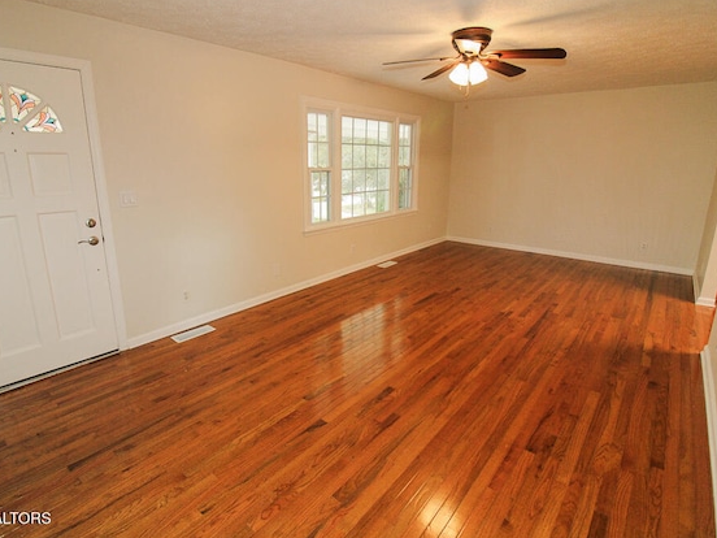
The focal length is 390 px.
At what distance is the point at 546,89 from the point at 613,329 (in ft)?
12.1

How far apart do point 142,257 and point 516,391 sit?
3.14 m

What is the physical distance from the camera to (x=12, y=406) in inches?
99.3

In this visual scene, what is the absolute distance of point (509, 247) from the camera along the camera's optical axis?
7.11 metres

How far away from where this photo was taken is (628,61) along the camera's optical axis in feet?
13.3

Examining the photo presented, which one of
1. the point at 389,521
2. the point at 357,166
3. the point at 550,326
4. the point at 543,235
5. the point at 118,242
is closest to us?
the point at 389,521

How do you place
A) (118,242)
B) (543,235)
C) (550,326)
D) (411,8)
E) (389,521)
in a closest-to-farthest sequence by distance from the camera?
(389,521) → (411,8) → (118,242) → (550,326) → (543,235)

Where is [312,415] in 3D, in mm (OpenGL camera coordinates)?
(-297, -928, -2490)

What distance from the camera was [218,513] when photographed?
70.2 inches

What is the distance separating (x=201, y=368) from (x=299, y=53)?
3032 mm

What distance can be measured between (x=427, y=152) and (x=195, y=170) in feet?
14.2

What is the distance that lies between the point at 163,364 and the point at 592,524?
2919 millimetres

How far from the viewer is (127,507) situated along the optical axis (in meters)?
1.80

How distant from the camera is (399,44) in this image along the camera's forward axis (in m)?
3.43

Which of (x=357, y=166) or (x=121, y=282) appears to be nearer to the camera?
(x=121, y=282)

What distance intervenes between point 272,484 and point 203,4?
9.64 ft

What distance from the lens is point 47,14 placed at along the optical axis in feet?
8.32

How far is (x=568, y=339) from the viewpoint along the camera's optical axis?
11.8 feet

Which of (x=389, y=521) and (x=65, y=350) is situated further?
(x=65, y=350)

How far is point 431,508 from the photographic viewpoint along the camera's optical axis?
184 centimetres

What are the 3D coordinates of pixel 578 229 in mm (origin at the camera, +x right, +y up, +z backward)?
(3527, 640, -6406)

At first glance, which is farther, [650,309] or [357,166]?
[357,166]

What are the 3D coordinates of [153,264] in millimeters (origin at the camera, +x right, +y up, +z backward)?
(-1797, 41, -3377)
